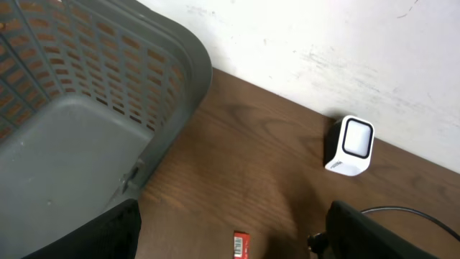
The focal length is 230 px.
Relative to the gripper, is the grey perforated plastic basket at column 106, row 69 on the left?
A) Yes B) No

A

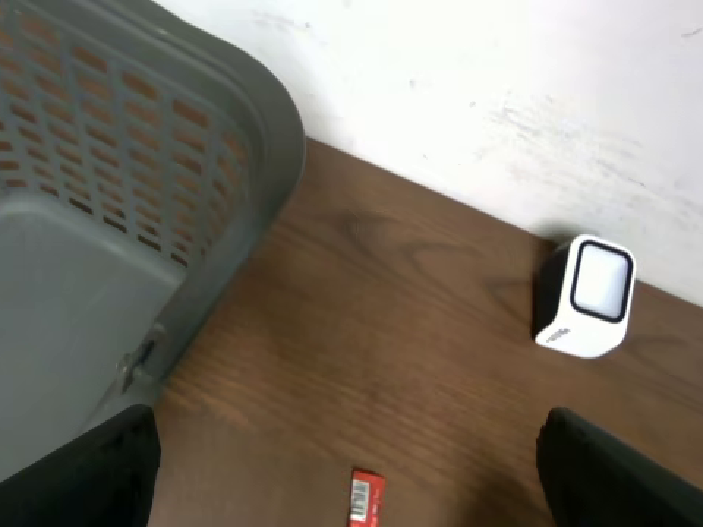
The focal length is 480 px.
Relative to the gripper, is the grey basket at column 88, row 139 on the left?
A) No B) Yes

B

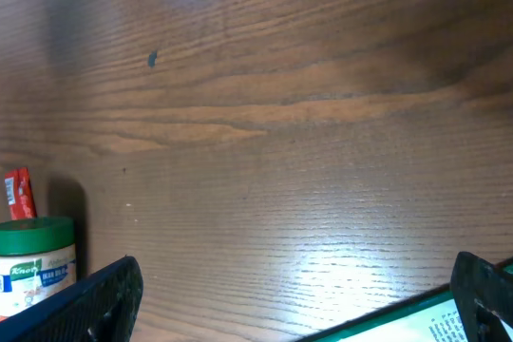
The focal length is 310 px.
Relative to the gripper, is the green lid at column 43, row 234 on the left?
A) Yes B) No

A

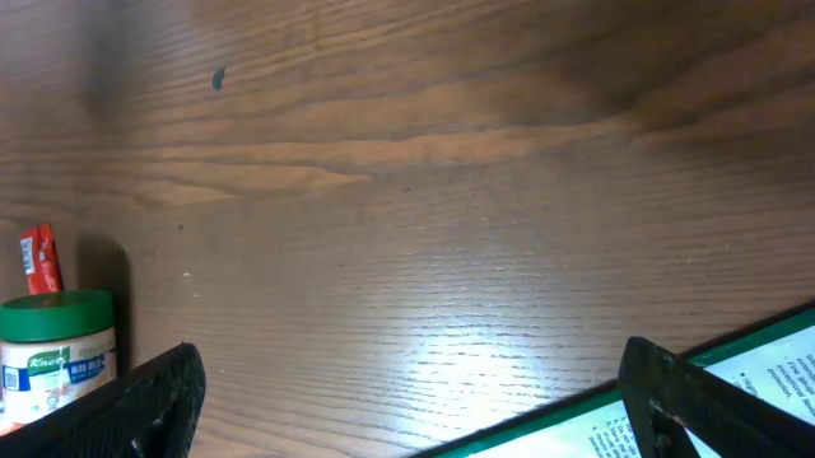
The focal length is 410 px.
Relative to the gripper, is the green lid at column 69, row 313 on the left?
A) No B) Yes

B

